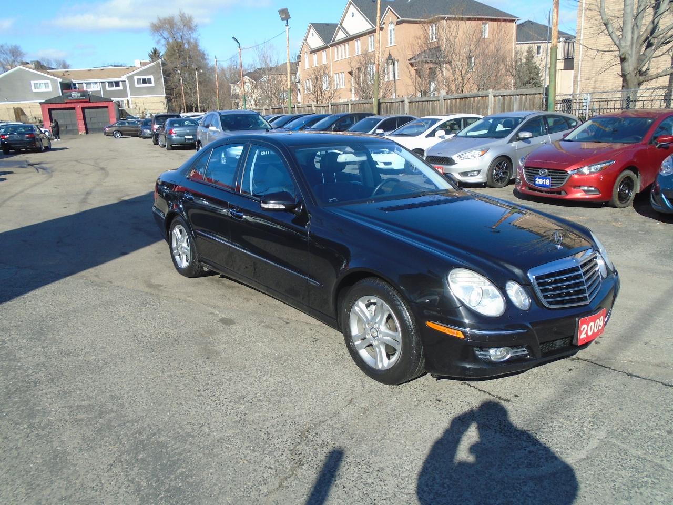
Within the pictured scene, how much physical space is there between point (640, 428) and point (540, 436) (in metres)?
0.58

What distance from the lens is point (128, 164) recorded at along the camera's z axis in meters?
19.8

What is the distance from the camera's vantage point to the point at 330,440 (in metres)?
3.03

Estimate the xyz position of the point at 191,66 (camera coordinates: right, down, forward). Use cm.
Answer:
(-2138, -2733, 7900)

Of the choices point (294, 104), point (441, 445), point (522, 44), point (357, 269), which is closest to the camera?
point (441, 445)

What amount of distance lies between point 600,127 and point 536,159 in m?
1.71

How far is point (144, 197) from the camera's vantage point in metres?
12.1

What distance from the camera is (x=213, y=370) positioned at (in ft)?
12.8

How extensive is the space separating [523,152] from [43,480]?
11072mm

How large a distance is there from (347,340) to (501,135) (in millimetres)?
9272

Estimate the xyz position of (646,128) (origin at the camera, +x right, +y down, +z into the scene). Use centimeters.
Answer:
(541, -216, 937)

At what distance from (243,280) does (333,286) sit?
4.67ft

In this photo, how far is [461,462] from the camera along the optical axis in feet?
9.25

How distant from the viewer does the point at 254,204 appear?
15.3ft

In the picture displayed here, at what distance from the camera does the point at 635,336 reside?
4.29 metres

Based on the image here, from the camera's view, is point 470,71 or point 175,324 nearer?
point 175,324

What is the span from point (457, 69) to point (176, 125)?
16869mm

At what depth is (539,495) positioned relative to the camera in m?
2.55

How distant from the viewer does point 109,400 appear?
3.51 meters

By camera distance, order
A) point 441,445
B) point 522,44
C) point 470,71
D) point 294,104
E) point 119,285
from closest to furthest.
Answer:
point 441,445
point 119,285
point 470,71
point 294,104
point 522,44

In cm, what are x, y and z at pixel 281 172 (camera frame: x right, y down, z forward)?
(-46, -67, 449)

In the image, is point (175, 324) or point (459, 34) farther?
point (459, 34)

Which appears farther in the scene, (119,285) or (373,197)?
(119,285)
